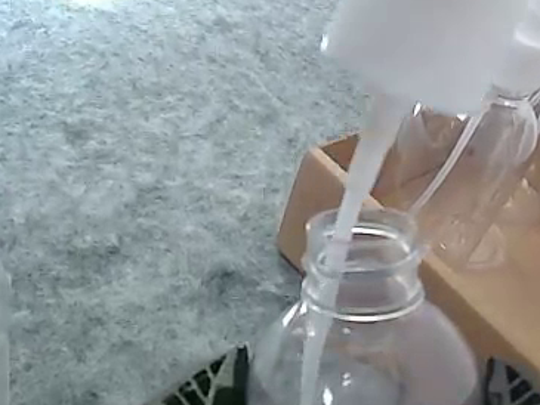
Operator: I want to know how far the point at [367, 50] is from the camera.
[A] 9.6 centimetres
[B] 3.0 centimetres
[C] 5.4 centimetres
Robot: A
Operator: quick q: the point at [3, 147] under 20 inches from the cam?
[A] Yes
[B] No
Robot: A
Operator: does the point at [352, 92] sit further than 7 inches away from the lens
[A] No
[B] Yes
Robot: B
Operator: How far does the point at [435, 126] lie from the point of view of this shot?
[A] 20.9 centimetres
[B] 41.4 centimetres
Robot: A
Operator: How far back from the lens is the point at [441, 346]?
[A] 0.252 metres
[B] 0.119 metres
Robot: B
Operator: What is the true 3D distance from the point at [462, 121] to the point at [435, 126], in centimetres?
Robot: 0.9 centimetres
